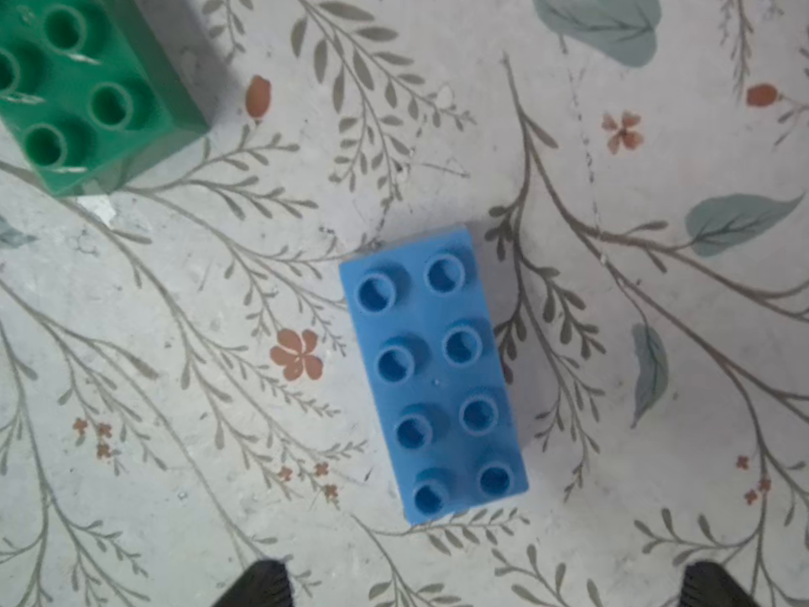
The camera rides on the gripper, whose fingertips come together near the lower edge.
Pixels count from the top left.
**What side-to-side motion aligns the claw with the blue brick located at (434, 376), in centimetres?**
left 1.3

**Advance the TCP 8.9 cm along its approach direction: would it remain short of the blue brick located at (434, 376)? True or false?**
false

